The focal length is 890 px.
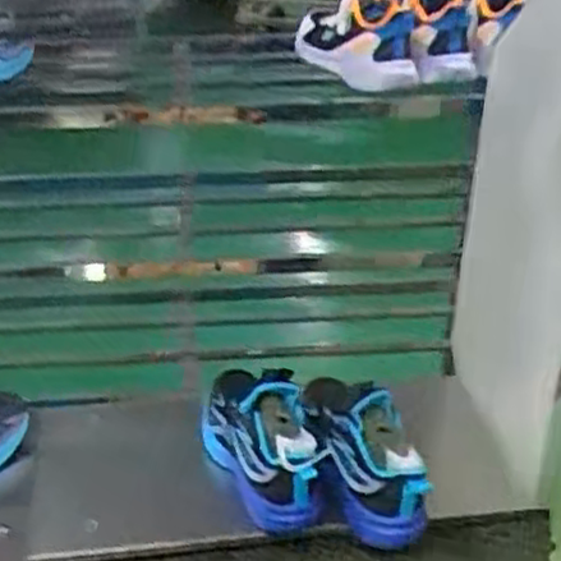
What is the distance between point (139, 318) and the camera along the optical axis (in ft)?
4.94

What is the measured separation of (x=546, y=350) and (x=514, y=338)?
4.7 cm

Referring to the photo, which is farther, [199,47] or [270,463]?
[199,47]

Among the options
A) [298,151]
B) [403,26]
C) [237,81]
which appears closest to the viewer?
[403,26]

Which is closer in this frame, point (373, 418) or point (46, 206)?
point (373, 418)

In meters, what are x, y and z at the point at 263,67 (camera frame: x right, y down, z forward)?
(-0.023, -0.298, 1.236)

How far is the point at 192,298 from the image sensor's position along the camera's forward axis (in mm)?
1535

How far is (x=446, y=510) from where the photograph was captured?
1044 mm

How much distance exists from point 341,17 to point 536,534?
25.73 inches

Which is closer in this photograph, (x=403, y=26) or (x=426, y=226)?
(x=403, y=26)

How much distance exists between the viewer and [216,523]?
3.438 feet

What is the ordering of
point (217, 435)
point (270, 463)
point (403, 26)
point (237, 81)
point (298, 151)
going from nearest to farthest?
point (270, 463) < point (217, 435) < point (403, 26) < point (237, 81) < point (298, 151)

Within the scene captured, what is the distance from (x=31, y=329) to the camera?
4.835 feet

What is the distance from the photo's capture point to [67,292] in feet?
4.96

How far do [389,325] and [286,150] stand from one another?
382 millimetres

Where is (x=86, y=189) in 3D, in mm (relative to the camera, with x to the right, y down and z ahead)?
(-309, -144, 1405)

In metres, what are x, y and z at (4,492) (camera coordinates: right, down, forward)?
(-0.334, 0.256, 1.075)

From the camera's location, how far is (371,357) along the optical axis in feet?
4.88

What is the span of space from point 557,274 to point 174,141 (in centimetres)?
75.6

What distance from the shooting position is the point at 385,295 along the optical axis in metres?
1.56

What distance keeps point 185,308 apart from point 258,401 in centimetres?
60.0

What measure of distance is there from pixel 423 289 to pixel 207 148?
0.44 metres

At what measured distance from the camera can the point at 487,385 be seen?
1.22 m
